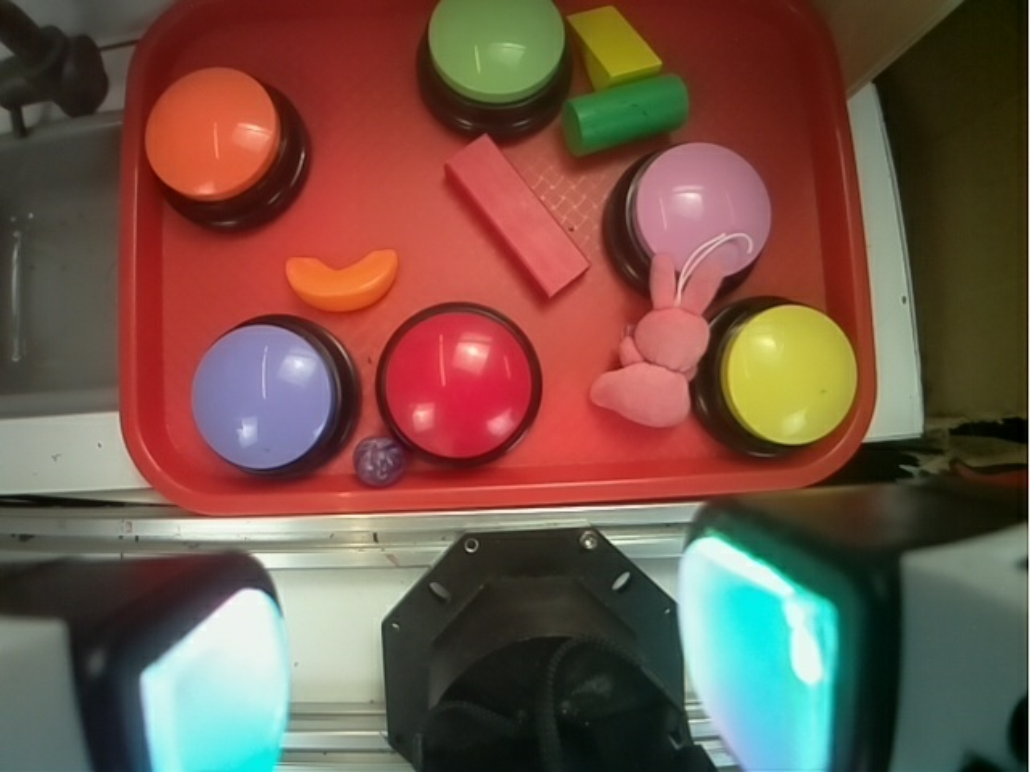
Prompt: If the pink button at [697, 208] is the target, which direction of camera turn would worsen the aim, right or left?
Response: left

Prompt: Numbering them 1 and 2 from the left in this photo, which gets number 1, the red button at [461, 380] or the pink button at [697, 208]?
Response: the red button

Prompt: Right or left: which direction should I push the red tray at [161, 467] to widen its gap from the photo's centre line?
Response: left

